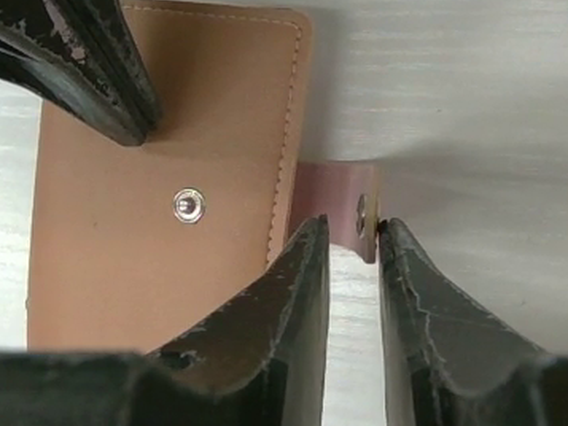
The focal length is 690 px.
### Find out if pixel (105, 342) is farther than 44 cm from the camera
No

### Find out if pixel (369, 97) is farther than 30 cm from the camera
No

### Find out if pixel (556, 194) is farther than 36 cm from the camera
No

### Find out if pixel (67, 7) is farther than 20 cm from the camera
No

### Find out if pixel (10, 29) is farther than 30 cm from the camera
No

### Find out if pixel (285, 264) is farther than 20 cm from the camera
No

